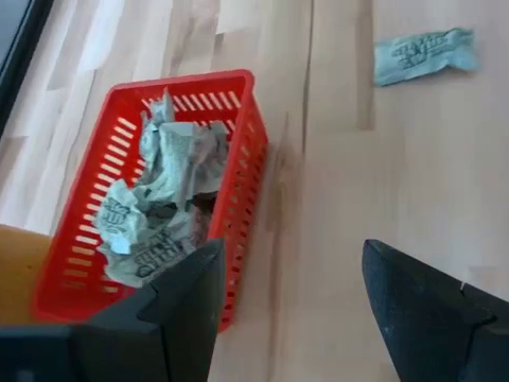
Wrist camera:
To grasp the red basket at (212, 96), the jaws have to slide left.
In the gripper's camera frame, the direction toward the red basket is up.
